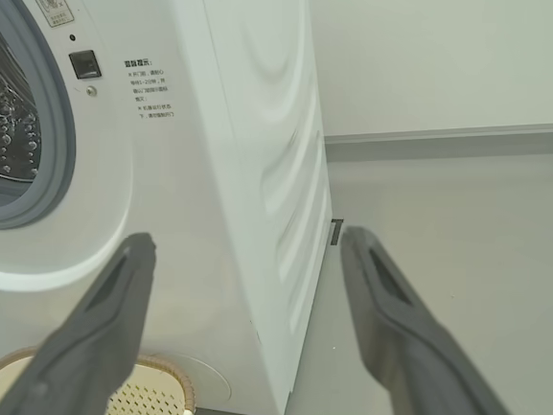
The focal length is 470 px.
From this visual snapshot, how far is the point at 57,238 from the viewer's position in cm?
50.4

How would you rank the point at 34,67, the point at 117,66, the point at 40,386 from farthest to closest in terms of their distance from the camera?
1. the point at 34,67
2. the point at 117,66
3. the point at 40,386

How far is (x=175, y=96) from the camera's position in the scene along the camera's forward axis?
0.34m

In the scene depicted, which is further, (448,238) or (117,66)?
(448,238)

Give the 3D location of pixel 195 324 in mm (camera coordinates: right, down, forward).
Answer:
(-84, 123, 497)

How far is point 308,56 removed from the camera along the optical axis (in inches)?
26.86

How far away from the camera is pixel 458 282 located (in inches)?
30.16

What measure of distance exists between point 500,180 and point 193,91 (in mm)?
819

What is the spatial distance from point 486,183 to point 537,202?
105 millimetres

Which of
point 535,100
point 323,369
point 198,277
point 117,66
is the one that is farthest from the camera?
point 535,100

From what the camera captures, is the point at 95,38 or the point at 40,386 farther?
the point at 95,38

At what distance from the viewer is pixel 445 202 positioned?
941 mm

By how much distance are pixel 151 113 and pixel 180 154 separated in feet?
0.13

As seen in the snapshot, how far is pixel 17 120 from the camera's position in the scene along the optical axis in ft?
1.81

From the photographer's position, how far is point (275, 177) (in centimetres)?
54.2

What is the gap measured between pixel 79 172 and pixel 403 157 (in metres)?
0.83

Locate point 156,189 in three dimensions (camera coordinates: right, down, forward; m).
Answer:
(-0.103, -0.016, 0.403)

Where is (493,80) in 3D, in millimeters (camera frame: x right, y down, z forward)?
(428, -250, 937)

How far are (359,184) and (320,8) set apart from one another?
1.247 feet

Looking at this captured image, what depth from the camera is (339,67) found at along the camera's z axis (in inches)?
37.76

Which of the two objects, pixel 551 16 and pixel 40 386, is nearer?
pixel 40 386

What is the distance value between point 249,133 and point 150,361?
27.2 centimetres

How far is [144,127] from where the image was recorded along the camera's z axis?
36.8 centimetres
